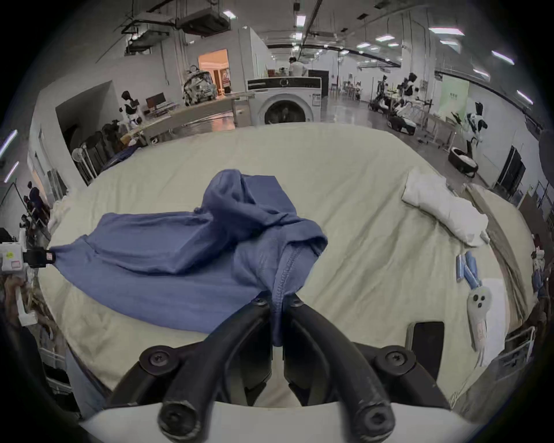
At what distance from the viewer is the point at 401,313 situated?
180 mm

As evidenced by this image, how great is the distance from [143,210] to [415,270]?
26.52 inches

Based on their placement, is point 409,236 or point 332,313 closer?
point 332,313

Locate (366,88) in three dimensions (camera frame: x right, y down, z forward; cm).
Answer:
(363.7, -541.3, 456.8)

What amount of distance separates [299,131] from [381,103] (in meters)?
6.55

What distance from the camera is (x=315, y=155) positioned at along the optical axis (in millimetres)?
499

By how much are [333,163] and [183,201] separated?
439 millimetres

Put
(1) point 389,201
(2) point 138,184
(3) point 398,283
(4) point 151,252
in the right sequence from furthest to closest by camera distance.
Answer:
1. (2) point 138,184
2. (1) point 389,201
3. (4) point 151,252
4. (3) point 398,283

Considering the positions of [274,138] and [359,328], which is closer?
[359,328]

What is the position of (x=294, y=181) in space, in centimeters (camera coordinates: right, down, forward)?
(4.3, -10.1, 40.4)

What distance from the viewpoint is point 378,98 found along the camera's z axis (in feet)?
13.81

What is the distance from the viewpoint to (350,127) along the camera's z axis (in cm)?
73.9

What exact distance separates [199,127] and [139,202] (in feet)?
12.69

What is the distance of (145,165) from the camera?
0.59m

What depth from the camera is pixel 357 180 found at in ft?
1.30

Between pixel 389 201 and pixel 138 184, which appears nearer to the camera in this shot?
pixel 389 201

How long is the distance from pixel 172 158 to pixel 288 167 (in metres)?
0.53

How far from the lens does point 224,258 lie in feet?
0.78

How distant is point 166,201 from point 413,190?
676 millimetres

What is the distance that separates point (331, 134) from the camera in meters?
0.64

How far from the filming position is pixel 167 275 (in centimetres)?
22.1

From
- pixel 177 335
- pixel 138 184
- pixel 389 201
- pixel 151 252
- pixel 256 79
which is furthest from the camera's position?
pixel 256 79

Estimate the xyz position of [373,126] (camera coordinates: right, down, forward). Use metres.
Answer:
(2.293, -2.245, 3.031)
